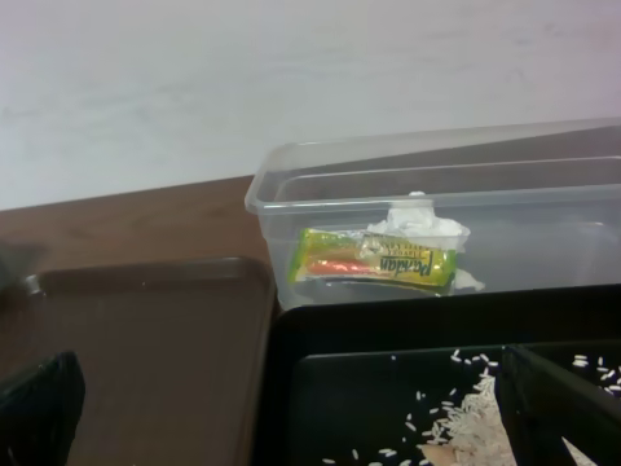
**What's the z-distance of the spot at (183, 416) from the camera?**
around 28.4 cm

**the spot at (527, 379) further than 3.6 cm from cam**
yes

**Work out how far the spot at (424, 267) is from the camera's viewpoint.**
around 33.4 cm

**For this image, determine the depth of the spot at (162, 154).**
around 60.3 cm

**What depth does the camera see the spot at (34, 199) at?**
around 63.3 cm

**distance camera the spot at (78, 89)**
around 55.4 cm

